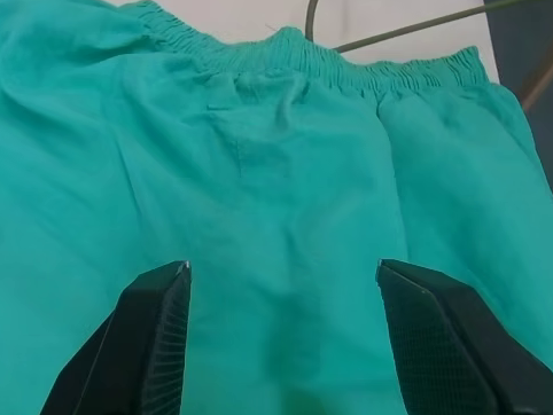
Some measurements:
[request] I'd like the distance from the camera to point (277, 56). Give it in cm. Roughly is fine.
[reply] 24 centimetres.
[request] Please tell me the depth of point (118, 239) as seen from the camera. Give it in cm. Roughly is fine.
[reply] 17 centimetres.
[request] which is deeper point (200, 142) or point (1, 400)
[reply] Point (200, 142).
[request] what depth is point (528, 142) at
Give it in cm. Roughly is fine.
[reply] 24 centimetres.
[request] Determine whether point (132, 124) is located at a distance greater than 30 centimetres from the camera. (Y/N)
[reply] N.
